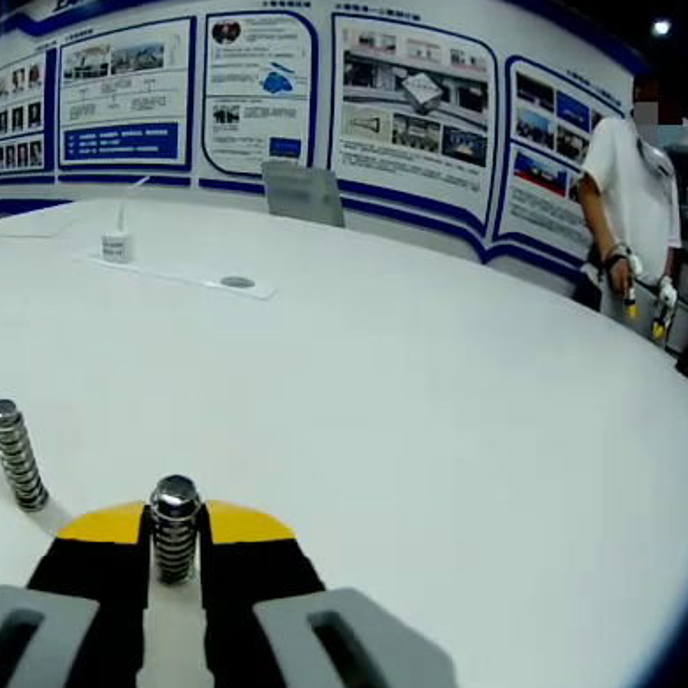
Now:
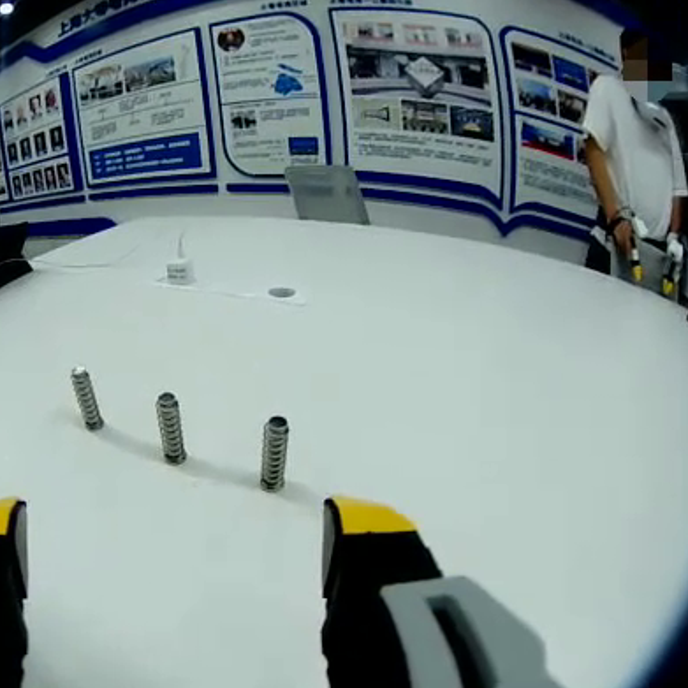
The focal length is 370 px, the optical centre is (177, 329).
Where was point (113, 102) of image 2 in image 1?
[96, 83]
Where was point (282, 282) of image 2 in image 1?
[239, 272]
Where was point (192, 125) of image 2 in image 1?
[173, 115]
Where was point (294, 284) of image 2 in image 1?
[253, 275]
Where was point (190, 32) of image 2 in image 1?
[186, 20]
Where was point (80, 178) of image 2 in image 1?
[51, 158]
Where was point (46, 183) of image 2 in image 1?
[18, 160]
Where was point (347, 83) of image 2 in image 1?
[340, 89]
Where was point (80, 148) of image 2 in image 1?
[56, 127]
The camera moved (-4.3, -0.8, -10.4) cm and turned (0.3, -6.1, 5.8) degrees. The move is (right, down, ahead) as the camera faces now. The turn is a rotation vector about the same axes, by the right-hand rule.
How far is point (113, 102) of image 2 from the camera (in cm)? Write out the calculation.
Match in image 1: (96, 83)
Lens distortion: too large to triangulate
Estimated depth ≈ 239.5 cm
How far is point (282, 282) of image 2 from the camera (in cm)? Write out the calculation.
Match in image 1: (239, 272)
Lens distortion: small
With the camera's turn undone = (239, 272) rotated by (-0.3, 6.1, -5.8) degrees = (274, 265)
Shift in y = 265 - 282 = -17 px
Pixels from centre = 265 - 329 = -64 px
Depth = (focal length * move down - pixels from centre * move ahead) / shift = (370 * (-0.8) - (-64) * (-10.4)) / (-17) = (-296 - 665.6) / (-17) = -961.6 / (-17) = 56.6 cm
